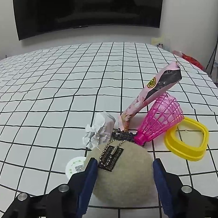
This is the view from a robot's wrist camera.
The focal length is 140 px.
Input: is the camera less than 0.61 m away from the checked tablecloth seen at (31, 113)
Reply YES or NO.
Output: YES
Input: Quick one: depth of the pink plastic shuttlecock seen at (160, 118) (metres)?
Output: About 0.167 m from the camera.
